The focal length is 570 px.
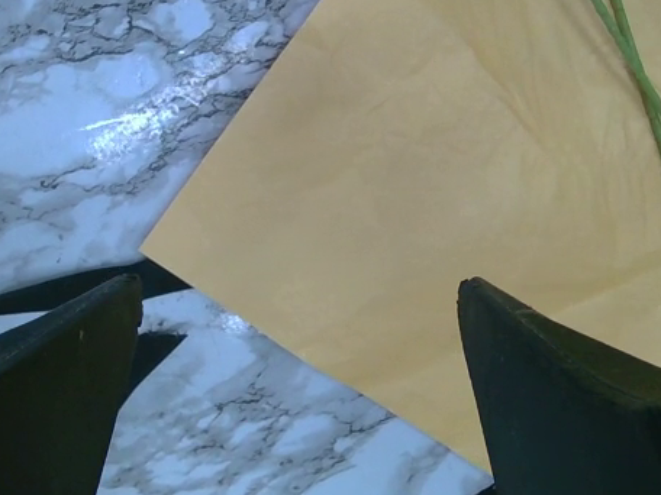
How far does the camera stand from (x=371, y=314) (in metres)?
0.348

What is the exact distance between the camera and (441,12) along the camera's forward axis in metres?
0.305

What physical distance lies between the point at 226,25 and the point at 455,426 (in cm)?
28.6

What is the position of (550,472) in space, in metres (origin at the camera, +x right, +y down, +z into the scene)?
(0.036, 0.037, 0.095)

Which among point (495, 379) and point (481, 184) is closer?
point (495, 379)

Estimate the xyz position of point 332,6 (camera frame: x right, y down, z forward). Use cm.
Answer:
(0.1, -12.9, 29.7)

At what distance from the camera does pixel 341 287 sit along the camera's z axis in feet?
1.114

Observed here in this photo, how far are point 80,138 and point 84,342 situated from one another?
22.0cm

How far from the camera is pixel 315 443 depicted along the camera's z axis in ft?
1.233

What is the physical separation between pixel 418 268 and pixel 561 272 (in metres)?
0.094

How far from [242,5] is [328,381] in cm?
22.9

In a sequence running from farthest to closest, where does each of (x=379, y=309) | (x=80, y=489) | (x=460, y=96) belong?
(x=379, y=309), (x=460, y=96), (x=80, y=489)

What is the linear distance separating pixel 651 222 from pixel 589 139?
2.80 inches

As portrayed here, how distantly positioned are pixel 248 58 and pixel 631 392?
10.62 inches

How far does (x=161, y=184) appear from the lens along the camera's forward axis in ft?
1.033

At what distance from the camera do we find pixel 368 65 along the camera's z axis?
307 mm

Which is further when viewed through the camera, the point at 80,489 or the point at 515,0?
the point at 515,0

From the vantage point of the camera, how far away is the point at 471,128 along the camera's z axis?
0.325 m

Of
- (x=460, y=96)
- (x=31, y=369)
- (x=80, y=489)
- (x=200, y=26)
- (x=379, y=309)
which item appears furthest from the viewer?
(x=379, y=309)

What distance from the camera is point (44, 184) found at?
0.307 m

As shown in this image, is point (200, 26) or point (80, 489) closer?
point (80, 489)

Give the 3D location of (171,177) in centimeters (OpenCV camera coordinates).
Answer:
(-8.9, -3.9, 31.5)

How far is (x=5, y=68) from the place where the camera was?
287 millimetres
